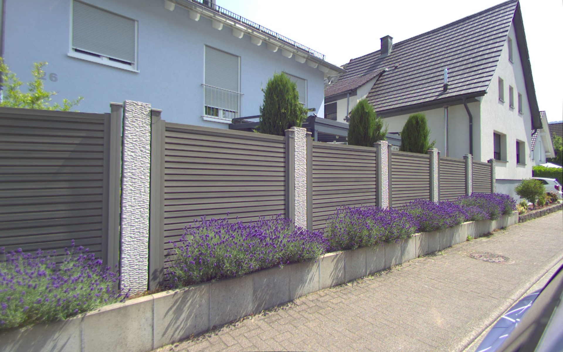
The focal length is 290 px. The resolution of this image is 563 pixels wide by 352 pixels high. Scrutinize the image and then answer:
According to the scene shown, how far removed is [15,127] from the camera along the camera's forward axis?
256cm

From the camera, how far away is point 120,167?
2893 mm

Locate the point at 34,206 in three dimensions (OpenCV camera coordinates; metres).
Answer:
(-2.18, 0.29, 2.60)

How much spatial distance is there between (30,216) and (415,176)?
671 centimetres

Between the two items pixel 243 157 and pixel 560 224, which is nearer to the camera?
pixel 243 157

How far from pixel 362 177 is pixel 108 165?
4097 millimetres

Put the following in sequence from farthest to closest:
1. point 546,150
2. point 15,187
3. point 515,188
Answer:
point 546,150, point 515,188, point 15,187

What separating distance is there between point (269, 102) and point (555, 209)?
1446cm

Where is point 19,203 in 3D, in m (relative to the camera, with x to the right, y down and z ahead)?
(-2.27, 0.26, 2.56)

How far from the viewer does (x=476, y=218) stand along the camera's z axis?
7.16 metres

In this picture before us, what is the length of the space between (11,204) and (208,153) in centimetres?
184

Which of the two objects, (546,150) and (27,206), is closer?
(27,206)

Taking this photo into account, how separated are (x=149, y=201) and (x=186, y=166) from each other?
55 centimetres

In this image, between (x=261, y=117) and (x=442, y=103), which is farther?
(x=442, y=103)

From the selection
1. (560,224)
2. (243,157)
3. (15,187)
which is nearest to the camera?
(15,187)

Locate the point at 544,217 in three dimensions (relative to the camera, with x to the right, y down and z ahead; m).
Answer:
(10.00, 1.60, 10.90)

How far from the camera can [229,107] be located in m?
9.36

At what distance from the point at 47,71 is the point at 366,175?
16.5 feet

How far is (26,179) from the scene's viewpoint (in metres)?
2.59

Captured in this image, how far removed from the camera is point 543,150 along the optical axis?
106ft

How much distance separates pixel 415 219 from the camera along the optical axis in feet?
18.9

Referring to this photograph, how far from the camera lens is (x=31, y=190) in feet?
8.50

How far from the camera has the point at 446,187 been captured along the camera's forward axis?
301 inches
